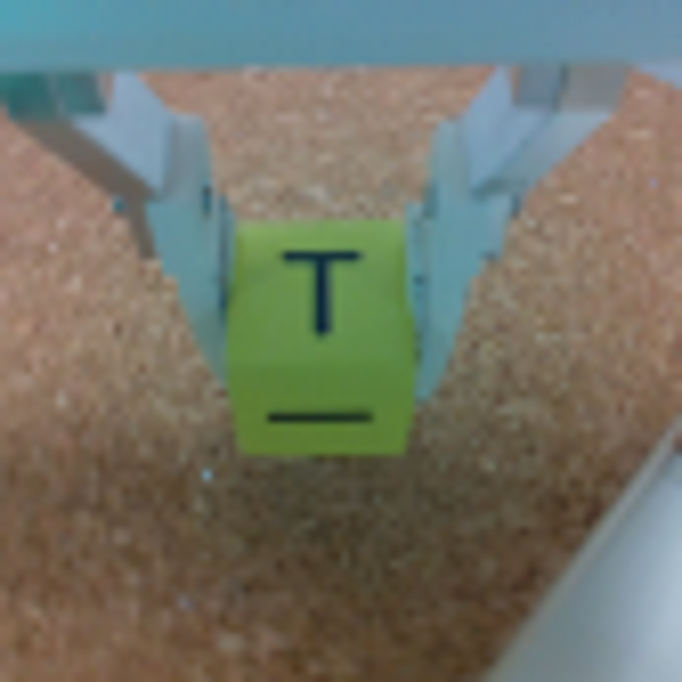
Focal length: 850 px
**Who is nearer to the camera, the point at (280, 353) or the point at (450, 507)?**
The point at (280, 353)

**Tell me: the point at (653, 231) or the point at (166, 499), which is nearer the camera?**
The point at (166, 499)

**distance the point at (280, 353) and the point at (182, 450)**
0.062 m

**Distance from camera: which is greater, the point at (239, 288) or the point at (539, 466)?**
The point at (539, 466)

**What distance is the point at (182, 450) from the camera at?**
0.215 m

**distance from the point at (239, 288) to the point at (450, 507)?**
0.077 m

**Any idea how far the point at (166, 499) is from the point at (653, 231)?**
0.167 m

